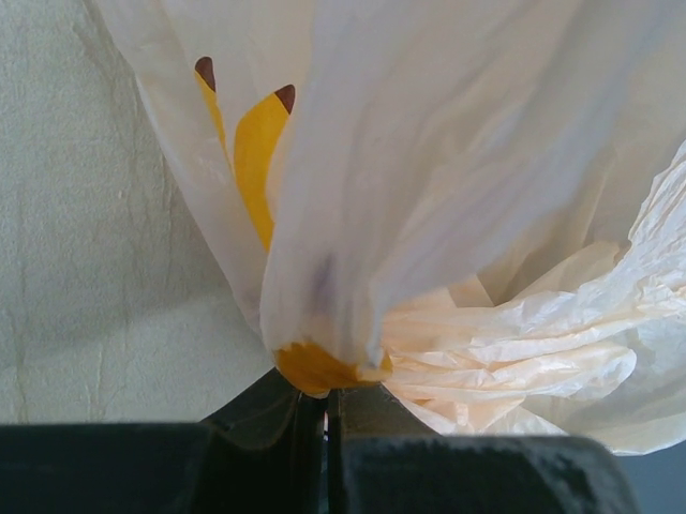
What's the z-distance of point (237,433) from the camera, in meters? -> 0.071m
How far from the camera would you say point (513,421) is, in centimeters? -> 21.3cm
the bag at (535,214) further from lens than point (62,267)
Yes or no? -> yes
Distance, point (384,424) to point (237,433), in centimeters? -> 2.4cm
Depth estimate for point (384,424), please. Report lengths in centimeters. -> 7.7cm
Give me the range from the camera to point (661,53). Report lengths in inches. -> 8.3in
